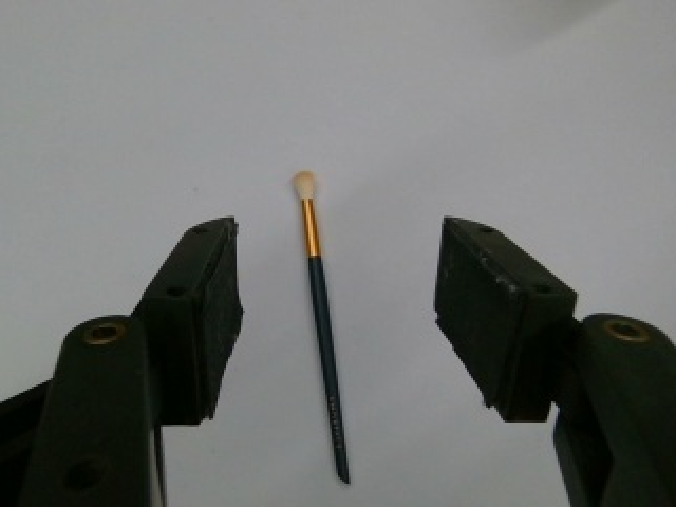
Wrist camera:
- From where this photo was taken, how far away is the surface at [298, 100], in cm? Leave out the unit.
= 29.2
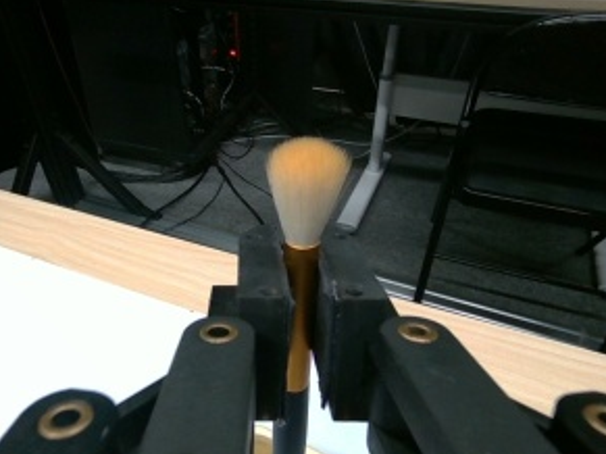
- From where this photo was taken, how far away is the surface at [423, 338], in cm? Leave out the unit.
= 7.3
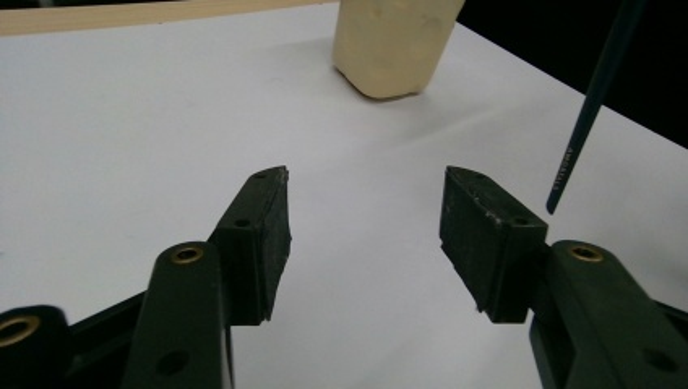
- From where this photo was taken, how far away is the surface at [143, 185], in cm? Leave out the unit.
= 21.5
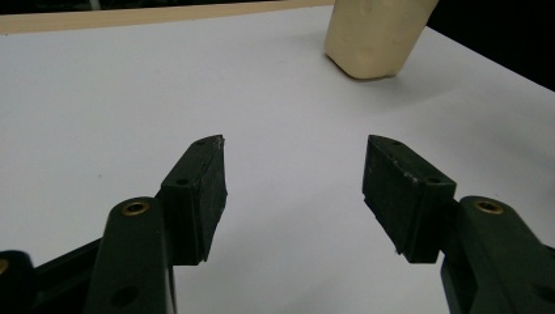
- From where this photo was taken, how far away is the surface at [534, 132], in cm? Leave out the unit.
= 31.4
